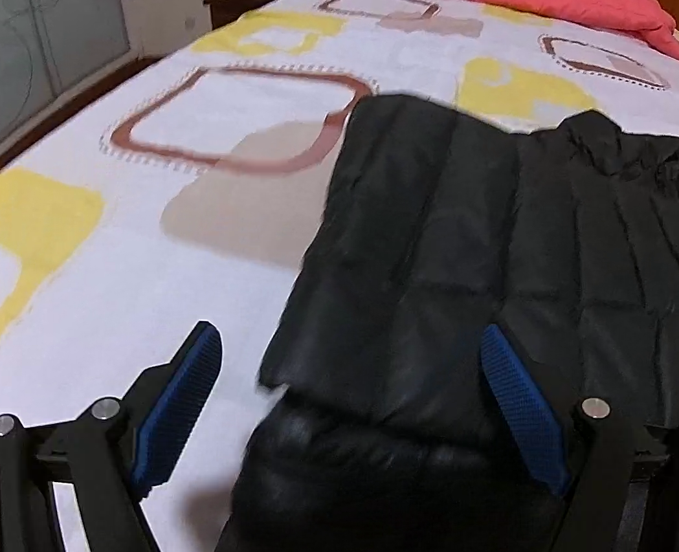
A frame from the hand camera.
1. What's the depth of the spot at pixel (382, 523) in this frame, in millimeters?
Roughly 111 mm
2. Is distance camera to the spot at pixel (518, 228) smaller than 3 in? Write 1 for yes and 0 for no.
0
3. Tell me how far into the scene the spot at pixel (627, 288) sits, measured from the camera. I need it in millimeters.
Roughly 160 mm
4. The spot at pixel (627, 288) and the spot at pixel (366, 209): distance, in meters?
Roughly 0.14 m
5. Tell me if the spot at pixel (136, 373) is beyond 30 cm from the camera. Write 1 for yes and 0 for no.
0
